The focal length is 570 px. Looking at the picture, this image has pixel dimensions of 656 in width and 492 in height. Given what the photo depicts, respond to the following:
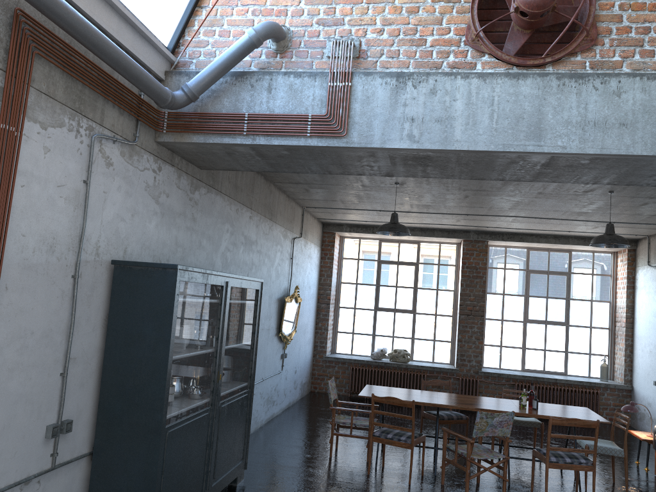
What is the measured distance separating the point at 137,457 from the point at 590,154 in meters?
4.26

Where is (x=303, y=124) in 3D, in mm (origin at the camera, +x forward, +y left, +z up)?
(4943, 209, 1056)

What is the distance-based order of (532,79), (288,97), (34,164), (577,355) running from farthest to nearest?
(577,355) > (288,97) > (532,79) > (34,164)

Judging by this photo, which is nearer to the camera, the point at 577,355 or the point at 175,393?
the point at 175,393

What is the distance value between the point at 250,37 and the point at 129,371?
2933mm

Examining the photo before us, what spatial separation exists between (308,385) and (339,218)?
151 inches

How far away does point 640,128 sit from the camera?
14.6ft

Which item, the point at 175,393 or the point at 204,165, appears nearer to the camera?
the point at 175,393

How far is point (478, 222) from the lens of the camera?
37.6ft

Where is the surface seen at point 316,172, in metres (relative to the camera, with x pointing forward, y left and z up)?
(5.95, 0.12, 0.77)

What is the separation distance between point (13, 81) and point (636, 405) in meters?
12.3

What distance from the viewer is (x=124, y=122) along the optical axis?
467cm

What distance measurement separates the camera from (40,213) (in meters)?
3.73

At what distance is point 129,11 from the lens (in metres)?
4.48

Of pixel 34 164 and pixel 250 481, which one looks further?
pixel 250 481

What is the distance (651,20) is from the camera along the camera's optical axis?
182 inches

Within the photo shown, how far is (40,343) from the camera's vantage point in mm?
3811

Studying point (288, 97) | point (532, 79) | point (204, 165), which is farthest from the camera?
point (204, 165)

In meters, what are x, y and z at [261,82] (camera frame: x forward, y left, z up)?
(5.05, 0.60, 1.46)

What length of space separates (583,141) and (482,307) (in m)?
8.45

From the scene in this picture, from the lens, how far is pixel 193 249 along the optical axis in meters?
6.16

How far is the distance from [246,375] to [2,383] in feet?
10.5

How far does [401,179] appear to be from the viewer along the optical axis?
26.5 feet
